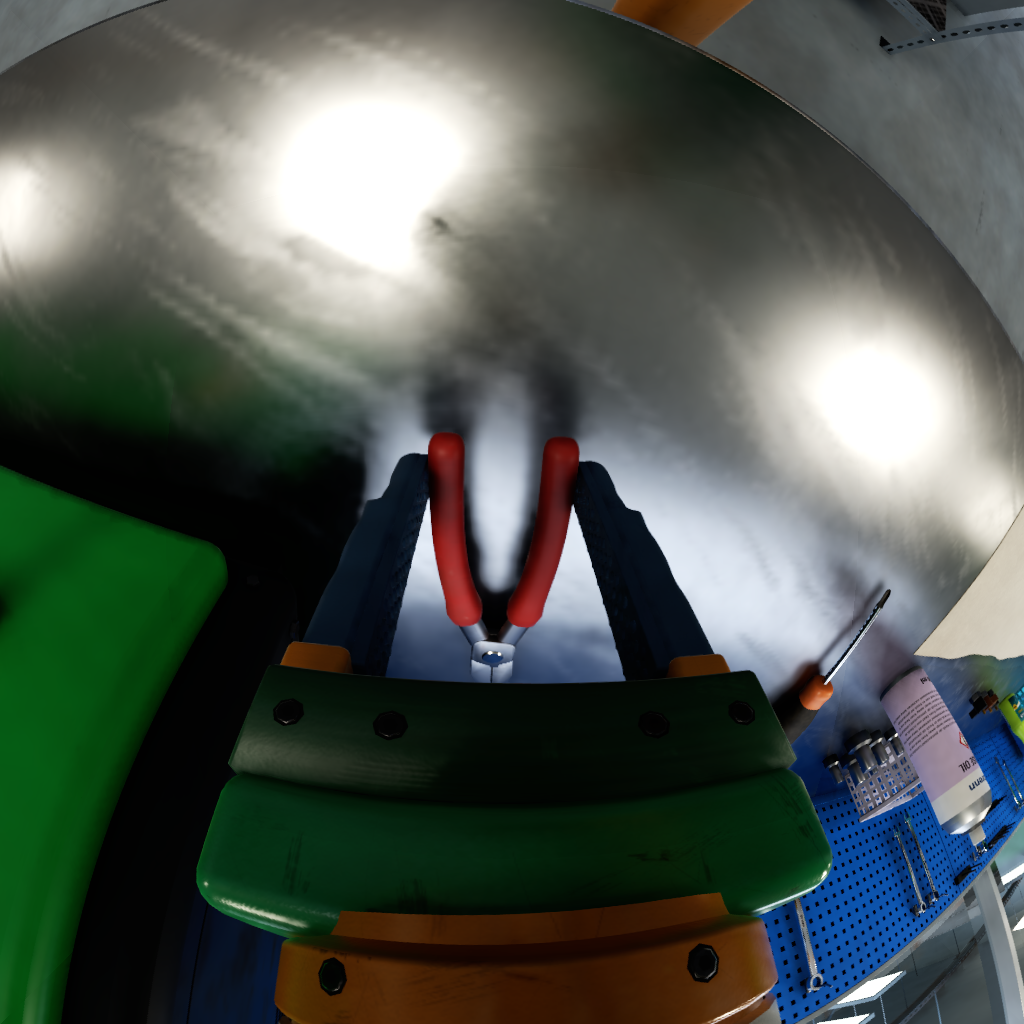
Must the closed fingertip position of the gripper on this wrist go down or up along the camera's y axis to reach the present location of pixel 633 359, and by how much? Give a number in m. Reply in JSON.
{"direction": "up", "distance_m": 0.048}

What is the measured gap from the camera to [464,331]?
0.521ft

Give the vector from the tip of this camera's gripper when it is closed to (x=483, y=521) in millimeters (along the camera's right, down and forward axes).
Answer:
(-10, 18, 40)

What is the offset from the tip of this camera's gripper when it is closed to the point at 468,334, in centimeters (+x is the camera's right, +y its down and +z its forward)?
(-1.3, -5.5, -0.8)

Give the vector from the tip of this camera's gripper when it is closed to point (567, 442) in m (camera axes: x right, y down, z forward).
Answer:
(0.023, -0.011, -0.017)

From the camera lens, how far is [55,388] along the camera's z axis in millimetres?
150

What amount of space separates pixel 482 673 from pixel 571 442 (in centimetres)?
15.5

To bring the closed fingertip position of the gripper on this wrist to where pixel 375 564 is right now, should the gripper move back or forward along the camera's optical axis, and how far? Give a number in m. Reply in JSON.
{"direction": "back", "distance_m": 0.067}

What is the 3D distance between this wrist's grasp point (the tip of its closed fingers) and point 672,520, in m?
0.10

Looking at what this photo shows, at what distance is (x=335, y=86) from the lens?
0.10 m

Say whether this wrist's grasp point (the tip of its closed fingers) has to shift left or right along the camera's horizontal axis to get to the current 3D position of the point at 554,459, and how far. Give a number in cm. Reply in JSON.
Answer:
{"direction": "right", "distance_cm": 1.8}

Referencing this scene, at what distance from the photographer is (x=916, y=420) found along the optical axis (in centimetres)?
17.6

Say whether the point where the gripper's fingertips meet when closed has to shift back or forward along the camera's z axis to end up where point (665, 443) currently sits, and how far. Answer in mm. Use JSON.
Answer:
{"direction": "forward", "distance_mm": 19}

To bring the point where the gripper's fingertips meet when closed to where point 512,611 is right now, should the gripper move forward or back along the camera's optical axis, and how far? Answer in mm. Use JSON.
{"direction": "forward", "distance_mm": 38}

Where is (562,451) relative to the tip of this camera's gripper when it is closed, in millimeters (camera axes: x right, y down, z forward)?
(21, -7, -18)

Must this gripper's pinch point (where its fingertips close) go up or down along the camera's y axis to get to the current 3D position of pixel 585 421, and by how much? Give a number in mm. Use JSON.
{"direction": "up", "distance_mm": 25}

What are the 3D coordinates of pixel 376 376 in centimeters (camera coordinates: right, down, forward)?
(-5.5, -5.5, 16.7)

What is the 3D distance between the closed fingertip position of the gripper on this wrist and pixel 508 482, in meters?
0.03
